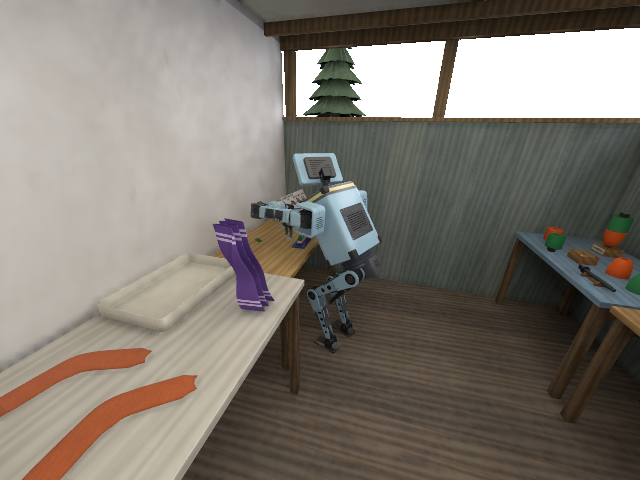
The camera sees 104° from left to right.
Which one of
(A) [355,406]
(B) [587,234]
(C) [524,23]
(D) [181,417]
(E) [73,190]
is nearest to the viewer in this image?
(D) [181,417]

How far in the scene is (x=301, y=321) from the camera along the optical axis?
7.146ft

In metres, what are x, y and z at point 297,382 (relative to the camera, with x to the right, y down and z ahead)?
(-0.137, 0.868, 1.527)

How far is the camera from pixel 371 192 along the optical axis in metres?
2.53

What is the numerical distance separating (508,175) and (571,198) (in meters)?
0.53

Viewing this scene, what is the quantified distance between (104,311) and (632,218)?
121.41 inches

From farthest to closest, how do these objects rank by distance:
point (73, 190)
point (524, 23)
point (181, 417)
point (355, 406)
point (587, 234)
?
point (587, 234), point (524, 23), point (355, 406), point (73, 190), point (181, 417)

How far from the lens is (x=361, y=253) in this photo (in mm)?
1486

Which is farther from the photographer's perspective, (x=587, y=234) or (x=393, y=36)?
(x=587, y=234)

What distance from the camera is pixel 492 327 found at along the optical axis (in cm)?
215.5

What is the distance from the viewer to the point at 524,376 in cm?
171.7

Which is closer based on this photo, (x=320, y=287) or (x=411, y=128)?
(x=320, y=287)

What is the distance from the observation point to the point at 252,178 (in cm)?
209.5

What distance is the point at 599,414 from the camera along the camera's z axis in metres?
1.49

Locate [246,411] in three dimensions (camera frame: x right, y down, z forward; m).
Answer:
(-0.430, 1.002, 1.465)

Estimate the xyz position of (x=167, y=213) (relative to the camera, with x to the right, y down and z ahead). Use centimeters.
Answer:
(-81.1, -14.1, 133.3)

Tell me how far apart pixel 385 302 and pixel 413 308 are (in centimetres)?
25.9

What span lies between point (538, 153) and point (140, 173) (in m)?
2.78

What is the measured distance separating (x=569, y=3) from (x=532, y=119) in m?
0.68

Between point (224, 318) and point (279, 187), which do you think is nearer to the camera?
point (224, 318)

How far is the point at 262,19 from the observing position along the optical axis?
1910 millimetres

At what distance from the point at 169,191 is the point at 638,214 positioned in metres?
3.16

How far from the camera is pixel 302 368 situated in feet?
5.71
